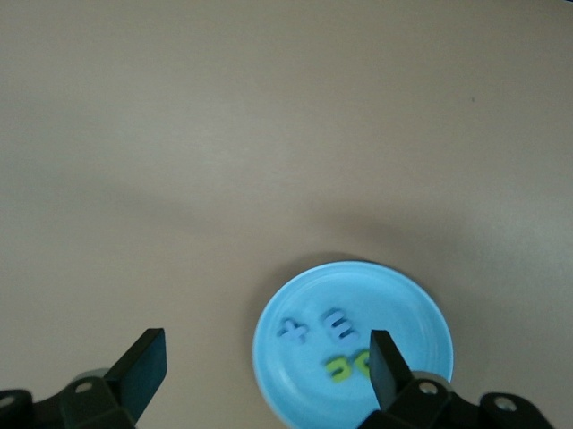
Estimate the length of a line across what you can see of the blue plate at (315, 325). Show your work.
Actual size ≈ 19.7 cm
Opposite edges: (259, 385), (430, 299)
Size in pixels = √((430 - 259)² + (385 - 299)²) = 191 px
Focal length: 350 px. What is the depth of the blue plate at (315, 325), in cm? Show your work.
Distance from the camera = focal length · actual size / size in pixels = 350 · 19.7 / 191 = 36.1 cm
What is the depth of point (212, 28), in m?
0.365
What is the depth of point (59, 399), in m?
0.100
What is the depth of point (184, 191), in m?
0.383
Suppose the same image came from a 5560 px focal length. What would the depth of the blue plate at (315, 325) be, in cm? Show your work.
Distance from the camera = focal length · actual size / size in pixels = 5560 · 19.7 / 191 = 573.5 cm
